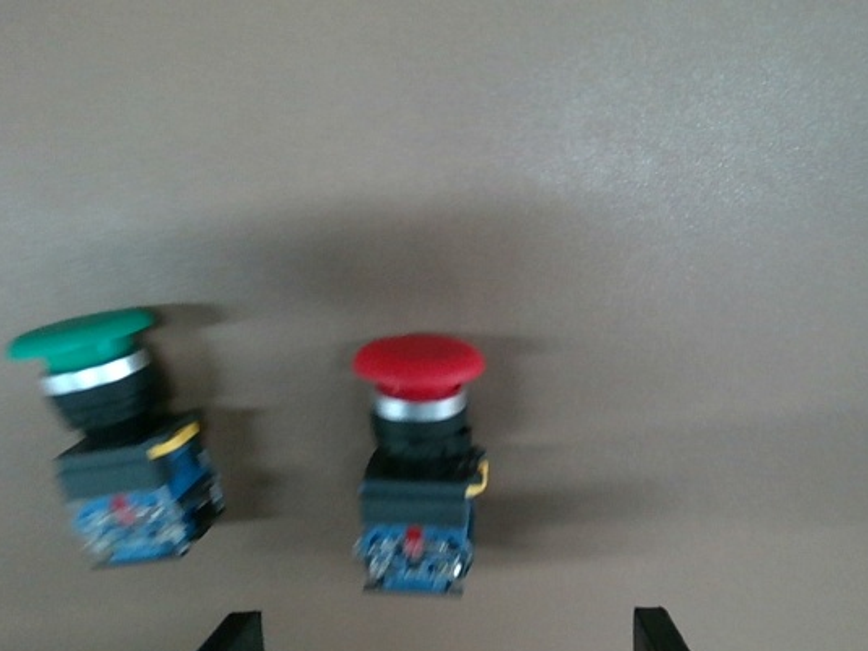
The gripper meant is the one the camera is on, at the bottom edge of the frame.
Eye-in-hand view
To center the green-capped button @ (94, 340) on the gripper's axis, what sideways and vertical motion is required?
The sideways and vertical offset from the gripper's axis to the green-capped button @ (94, 340) is 10.8 centimetres to the left and 7.2 centimetres up.

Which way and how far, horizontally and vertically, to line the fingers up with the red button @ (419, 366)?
The end effector points straight at the red button @ (419, 366) after shifting 1.0 centimetres to the left and 6.5 centimetres up.

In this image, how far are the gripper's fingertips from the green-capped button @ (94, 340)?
Measured from the fingertips, the green-capped button @ (94, 340) is 13.4 centimetres away.

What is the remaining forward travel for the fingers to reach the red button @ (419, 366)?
Ignoring sideways offset, the red button @ (419, 366) is ahead of the fingertips along the gripper's pointing direction by 2.9 centimetres.

